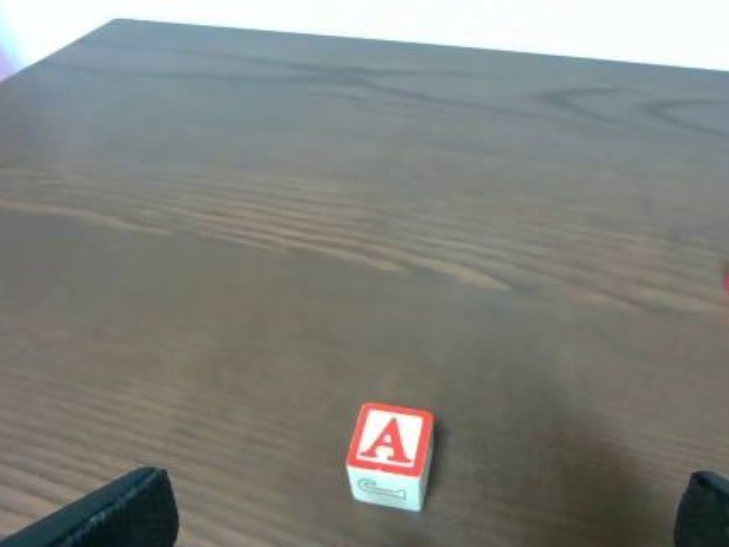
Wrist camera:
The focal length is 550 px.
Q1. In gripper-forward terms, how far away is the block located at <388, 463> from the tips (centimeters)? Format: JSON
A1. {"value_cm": 9.3}

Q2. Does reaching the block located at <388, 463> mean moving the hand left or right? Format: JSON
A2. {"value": "left"}

